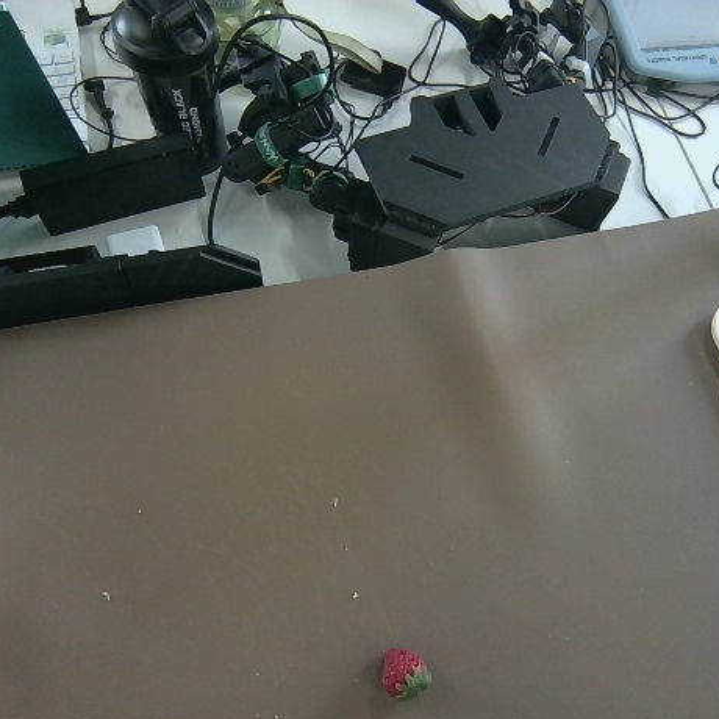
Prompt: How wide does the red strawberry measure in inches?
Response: 1.3

